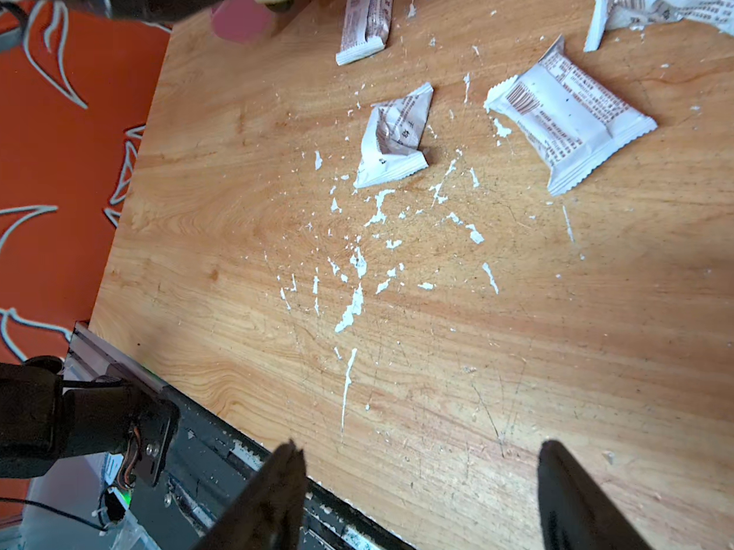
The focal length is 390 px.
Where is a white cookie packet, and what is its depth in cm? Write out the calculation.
Pixel: (575, 120)
Edges: (533, 66), (604, 159)
Apparent size = sqrt((604 - 533)^2 + (159 - 66)^2) = 117 px
Physical size ≈ 6.4 cm
Distance = focal length * physical size / apparent size = 390 * 6.4 / 117 = 21.3 cm
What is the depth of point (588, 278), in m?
0.197
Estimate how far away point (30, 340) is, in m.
0.612
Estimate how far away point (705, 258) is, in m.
0.171
